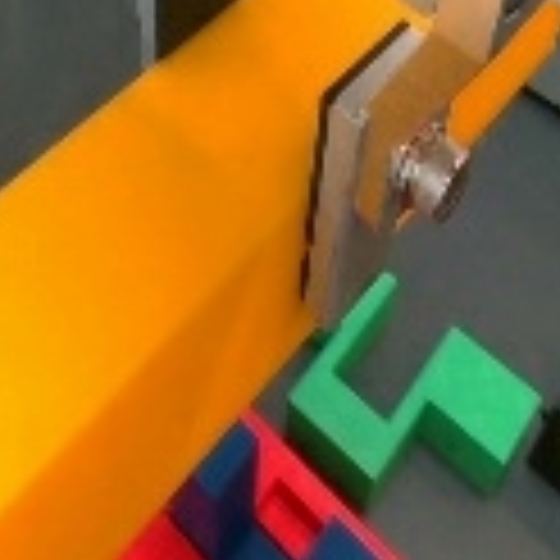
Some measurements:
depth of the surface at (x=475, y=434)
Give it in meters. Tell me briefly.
Around 0.411 m.
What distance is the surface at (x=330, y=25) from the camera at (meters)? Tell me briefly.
About 0.168 m.
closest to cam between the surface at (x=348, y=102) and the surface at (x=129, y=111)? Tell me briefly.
The surface at (x=348, y=102), by the look of it.
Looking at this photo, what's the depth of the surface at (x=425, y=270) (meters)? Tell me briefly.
About 0.510 m.
